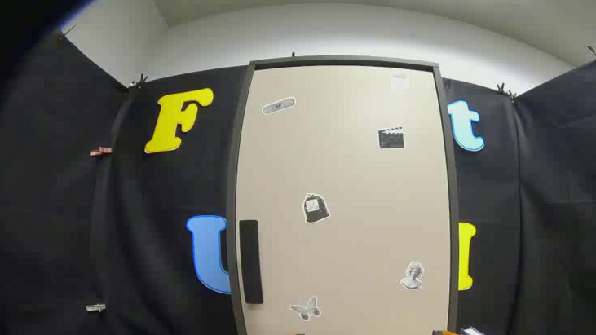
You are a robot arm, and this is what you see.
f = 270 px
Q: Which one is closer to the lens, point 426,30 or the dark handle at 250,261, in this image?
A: the dark handle at 250,261
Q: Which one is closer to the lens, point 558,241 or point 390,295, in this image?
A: point 390,295
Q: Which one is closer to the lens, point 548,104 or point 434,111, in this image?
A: point 434,111
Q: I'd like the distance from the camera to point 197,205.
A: 90.8 centimeters
